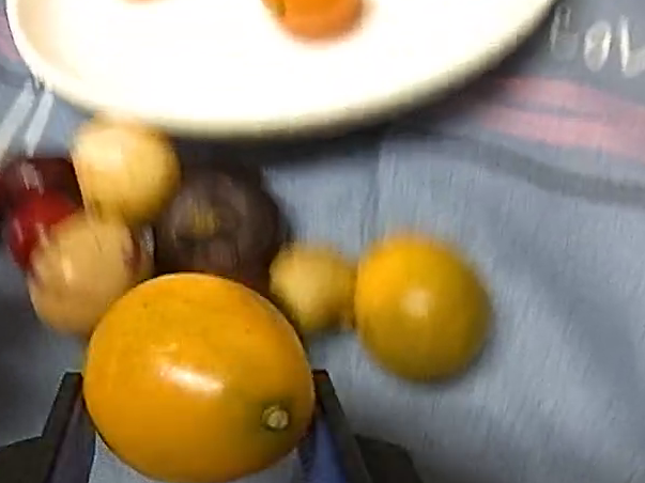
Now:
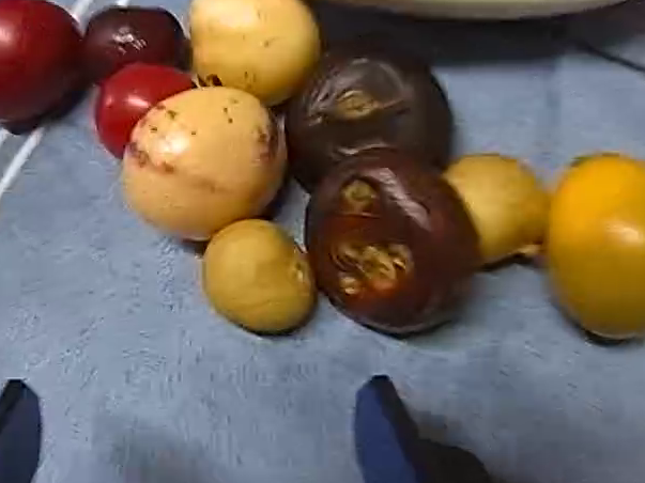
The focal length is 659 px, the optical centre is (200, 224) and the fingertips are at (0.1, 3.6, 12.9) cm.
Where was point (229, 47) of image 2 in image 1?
[104, 187]
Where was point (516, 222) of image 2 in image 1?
[326, 302]
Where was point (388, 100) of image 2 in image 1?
[225, 218]
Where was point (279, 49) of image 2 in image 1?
[142, 186]
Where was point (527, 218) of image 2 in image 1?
[339, 296]
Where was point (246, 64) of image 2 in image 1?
[119, 199]
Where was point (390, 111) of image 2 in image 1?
[227, 226]
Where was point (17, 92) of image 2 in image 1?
out of view
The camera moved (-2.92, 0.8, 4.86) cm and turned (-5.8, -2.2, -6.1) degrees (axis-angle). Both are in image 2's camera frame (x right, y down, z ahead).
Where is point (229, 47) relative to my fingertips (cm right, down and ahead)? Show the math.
Same point in image 1: (104, 187)
Lens distortion: small
Corrected for the turn = (104, 187) rotated by (5.8, 2.2, 6.1) degrees = (137, 111)
Parallax in x = 137 - 229 = -92 px
Pixels from centre = 137 - 200 = -63 px
Depth = (focal length * move right - pixels from centre * move ahead) / parallax = (659 * (-2.92) - (-63) * 4.86) / (-92) = (-1924.28 - (-306.18)) / (-92) = -1618.1 / (-92) = 17.6 cm
Right of the camera = (x - centre x) * depth / focal length = (229 - 200) * 17.6 / 659 = 0.8 cm
Down from the camera = (y - centre y) * depth / focal length = (47 - 224) * 17.6 / 659 = -4.7 cm
Offset = (right, down, depth) - fingertips = (0.8, -4.7, 17.6) - (0.1, 3.6, 12.9) = (0.7, -8.3, 4.7) cm
Would closing now pinch that exact spot? no
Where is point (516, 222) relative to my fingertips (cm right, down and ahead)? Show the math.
Same point in image 1: (326, 302)
Lens distortion: too large to triangulate
Estimated depth: about 13.8 cm
Right of the camera: about 7.2 cm
Down from the camera: about 0.0 cm
Offset = (right, down, depth) - fingertips = (7.2, 0.0, 13.8) - (0.1, 3.6, 12.9) = (7.1, -3.6, 0.9) cm
Would closing now pinch that exact spot? no
